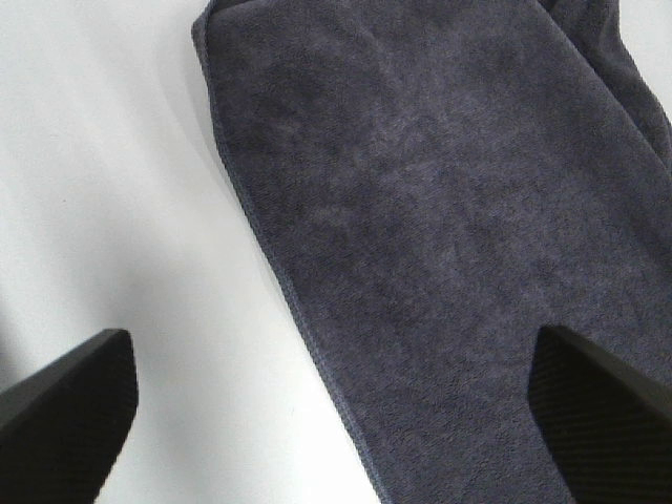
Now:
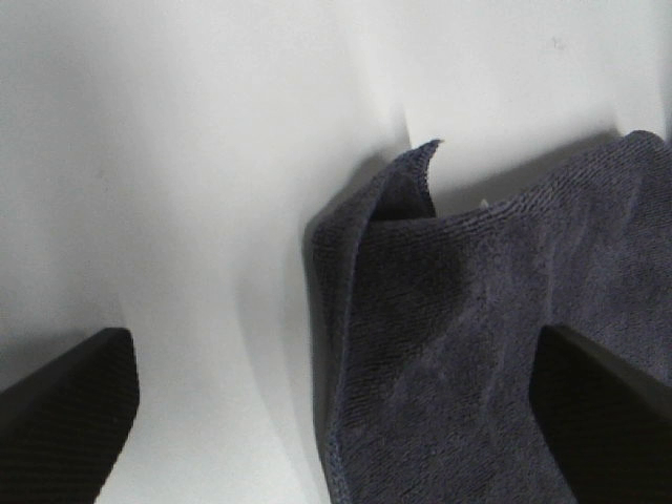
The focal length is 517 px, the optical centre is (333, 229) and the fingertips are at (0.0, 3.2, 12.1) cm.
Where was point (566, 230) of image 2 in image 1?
[369, 3]
